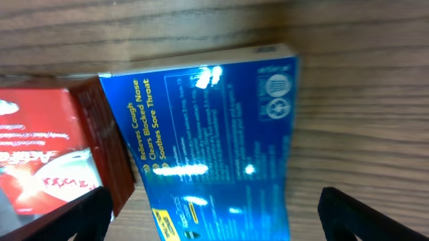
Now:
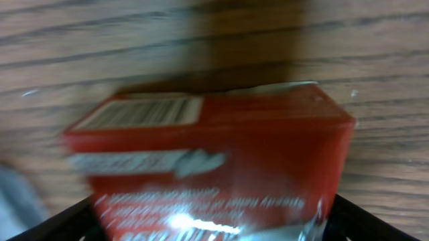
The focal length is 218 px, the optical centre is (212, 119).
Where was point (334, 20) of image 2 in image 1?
[104, 38]
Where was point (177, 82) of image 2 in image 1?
[33, 69]
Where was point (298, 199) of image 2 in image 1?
[64, 134]
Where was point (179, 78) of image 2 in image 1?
[34, 67]
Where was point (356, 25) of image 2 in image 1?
[117, 42]
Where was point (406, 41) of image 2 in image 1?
[148, 53]
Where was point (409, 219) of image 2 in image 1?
hidden
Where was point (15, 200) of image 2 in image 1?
out of view
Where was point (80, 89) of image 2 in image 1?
out of view
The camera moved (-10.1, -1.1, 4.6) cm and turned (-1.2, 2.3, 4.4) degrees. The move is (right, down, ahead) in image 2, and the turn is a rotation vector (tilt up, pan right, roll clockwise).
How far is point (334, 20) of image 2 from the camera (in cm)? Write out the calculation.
Match in image 1: (104, 38)
Lens distortion: small
With the camera's turn undone = (104, 38) rotated by (1.2, -2.3, -4.4) degrees = (86, 40)
Parallax in x = 86 − 334 = -248 px
Pixels from centre = 86 − 212 = -126 px
Depth = (focal length × move right − pixels from centre × move ahead) ÷ parallax = (218 × (-10.1) − (-126) × 4.6) ÷ (-248) = (-2201.8 − (-579.6)) ÷ (-248) = -1622.2 ÷ (-248) = 6.5 cm
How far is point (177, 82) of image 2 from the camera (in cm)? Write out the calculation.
Match in image 1: (33, 69)
Lens distortion: small
With the camera's turn undone = (33, 69) rotated by (1.2, -2.3, -4.4) degrees = (13, 77)
Parallax in x = 13 − 177 = -164 px
Pixels from centre = 13 − 212 = -199 px
Depth = (focal length × move right − pixels from centre × move ahead) ÷ parallax = (218 × (-10.1) − (-199) × 4.6) ÷ (-164) = (-2201.8 − (-915.4)) ÷ (-164) = -1286.4 ÷ (-164) = 7.8 cm
